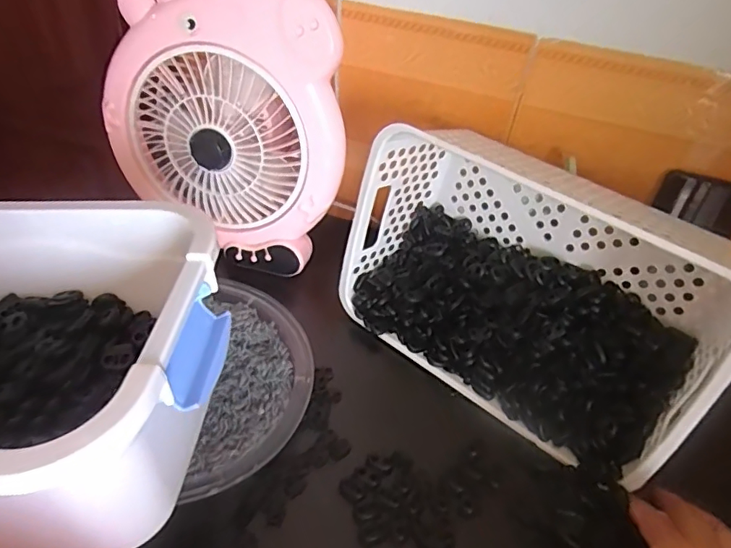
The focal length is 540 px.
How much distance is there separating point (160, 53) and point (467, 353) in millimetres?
390

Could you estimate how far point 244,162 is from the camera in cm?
52.6

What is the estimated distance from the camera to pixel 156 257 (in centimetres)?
35.1

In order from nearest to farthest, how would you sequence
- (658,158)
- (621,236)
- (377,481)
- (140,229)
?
(140,229), (377,481), (621,236), (658,158)

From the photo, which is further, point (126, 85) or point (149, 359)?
point (126, 85)

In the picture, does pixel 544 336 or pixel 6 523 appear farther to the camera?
pixel 544 336

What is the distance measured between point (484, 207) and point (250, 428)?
12.03 inches

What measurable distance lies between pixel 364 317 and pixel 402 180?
140 millimetres

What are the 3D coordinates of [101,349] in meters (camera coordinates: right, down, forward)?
(-0.168, 0.048, 0.340)

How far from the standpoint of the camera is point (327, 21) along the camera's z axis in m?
0.45

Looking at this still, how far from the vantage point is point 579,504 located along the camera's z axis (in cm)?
41.2

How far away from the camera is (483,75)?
1.737 ft

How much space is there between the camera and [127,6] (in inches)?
19.36

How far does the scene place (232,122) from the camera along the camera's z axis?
508 millimetres

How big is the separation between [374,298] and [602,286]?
0.683ft

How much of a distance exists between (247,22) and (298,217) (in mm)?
184

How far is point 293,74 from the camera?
0.48 metres

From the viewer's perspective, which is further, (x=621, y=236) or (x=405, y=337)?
(x=405, y=337)

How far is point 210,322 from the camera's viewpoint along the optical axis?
31.4 cm

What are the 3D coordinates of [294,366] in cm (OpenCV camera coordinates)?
(-6.5, 8.4, 49.5)

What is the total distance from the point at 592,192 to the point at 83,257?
40.4cm

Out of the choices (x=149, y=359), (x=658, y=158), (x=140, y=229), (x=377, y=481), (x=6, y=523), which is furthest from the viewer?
(x=658, y=158)

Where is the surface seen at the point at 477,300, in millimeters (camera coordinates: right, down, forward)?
(104, 25, 510)
